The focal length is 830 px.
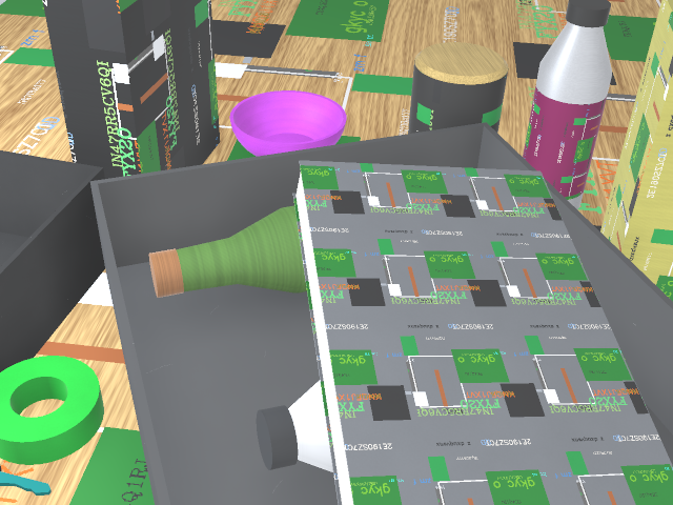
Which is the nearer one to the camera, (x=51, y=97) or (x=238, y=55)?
(x=51, y=97)

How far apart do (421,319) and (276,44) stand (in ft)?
2.000

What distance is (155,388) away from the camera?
50.4cm

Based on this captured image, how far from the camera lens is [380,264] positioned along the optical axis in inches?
16.84

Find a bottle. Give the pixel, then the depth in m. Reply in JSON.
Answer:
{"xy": [570, 100], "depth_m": 0.614}

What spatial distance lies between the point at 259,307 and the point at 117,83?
182 millimetres

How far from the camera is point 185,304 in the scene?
0.568 metres

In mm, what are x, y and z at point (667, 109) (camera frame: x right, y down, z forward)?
(194, -84, 486)

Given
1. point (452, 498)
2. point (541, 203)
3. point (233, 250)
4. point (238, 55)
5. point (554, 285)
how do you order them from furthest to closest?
point (238, 55), point (233, 250), point (541, 203), point (554, 285), point (452, 498)

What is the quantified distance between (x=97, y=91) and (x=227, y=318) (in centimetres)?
18.3

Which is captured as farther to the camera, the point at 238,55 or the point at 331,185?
the point at 238,55

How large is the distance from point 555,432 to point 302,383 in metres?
0.182

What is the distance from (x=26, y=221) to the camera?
2.023 ft

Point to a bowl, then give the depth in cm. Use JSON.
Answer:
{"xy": [287, 122], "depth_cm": 77.0}

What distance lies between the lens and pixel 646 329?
492 mm

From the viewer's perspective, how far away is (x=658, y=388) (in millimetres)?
490

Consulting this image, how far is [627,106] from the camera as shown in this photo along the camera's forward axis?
83.9 centimetres

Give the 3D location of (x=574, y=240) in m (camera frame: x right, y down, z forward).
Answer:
(0.158, -0.008, 0.547)

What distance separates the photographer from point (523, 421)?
0.376m
